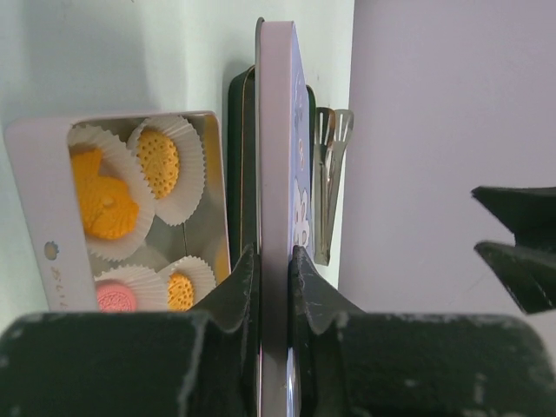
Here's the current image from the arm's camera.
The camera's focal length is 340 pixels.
| pixel (287,299) z-depth | 11 cm |
| measured depth of pixel (58,234) | 17 cm |
| range to pixel (216,268) | 29 cm |
| farther one between pixel (274,402) and pixel (127,98) | Pixel (127,98) |
| Euclidean pixel (242,184)–pixel (274,402) | 23 cm |
| range to pixel (242,184) | 33 cm |
